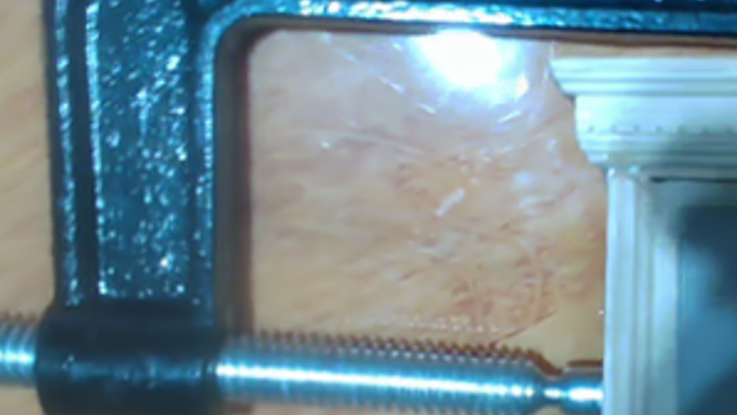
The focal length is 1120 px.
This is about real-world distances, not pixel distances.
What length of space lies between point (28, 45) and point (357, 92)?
0.244 feet

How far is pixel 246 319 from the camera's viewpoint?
27.0cm

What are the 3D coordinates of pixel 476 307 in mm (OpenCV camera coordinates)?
(25, 23, 261)

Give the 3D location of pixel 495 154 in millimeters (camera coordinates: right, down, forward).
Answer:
(29, -12, 257)

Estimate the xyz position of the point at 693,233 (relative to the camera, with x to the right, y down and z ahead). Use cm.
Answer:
(7.0, 0.5, 23.5)

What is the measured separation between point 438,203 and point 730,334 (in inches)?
2.88

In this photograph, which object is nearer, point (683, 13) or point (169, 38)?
point (683, 13)

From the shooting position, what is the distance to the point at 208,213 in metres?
0.250

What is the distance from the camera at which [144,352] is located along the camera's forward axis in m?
0.250

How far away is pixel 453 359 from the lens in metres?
0.249

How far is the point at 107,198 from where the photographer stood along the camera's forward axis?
256mm

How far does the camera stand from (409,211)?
0.857 feet

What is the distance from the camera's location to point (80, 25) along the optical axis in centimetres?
25.4

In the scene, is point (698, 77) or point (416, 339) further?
point (416, 339)

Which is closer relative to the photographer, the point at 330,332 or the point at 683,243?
the point at 683,243

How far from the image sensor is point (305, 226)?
26.6cm

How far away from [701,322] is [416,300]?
67mm

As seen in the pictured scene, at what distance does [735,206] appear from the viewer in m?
0.232

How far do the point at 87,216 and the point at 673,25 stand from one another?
0.436 ft

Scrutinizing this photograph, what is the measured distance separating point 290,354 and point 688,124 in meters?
0.100

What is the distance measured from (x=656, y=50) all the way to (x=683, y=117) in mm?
26
